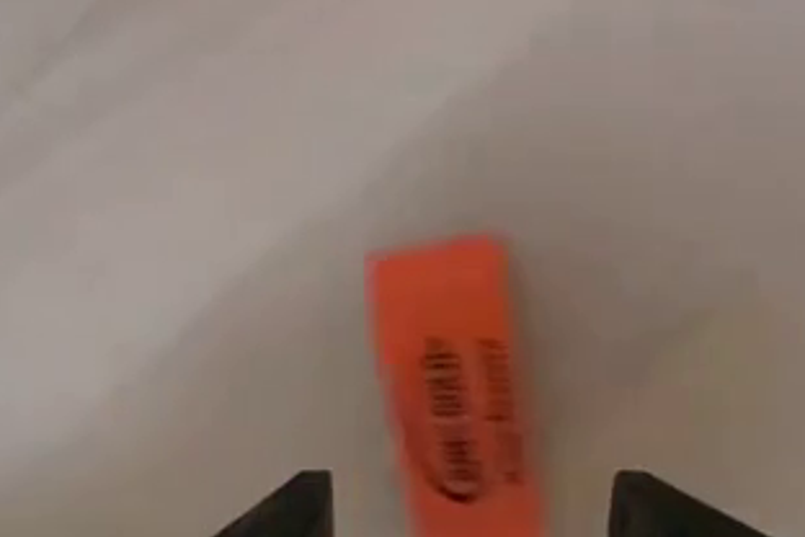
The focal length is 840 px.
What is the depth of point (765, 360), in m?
0.125
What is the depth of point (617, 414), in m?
0.128
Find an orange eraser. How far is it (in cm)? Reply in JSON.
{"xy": [447, 349], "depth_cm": 12.1}
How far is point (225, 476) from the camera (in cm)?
13.7
